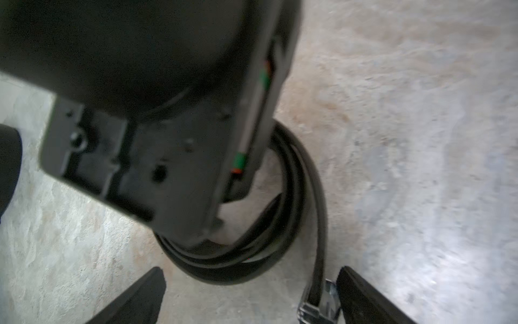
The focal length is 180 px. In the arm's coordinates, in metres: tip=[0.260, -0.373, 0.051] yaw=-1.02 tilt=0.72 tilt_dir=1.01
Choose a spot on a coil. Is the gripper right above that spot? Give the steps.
Coil: at (247, 260)
Where the gripper would land: (269, 254)
Offset right in the image ~ -0.016 m
Offset up in the image ~ -0.004 m
Image right, in the arm's axes = (cos(yaw), sin(yaw)) = (cos(-1.02), sin(-1.02)) = (0.523, -0.852)
Image up, in the arm's axes = (-sin(yaw), cos(yaw)) = (0.852, 0.523)
Move = offset right * image right + offset up * image up = -0.016 * (0.523, -0.852) + (-0.004) * (0.852, 0.523) = (-0.012, 0.012) m
Goal = tip + move = (0.260, -0.373) + (-0.012, 0.012) = (0.248, -0.361) m
Length of the move = sqrt((-0.012)**2 + 0.012**2) = 0.017 m
Lined up (within 0.02 m)? 0.017 < 0.02, so yes
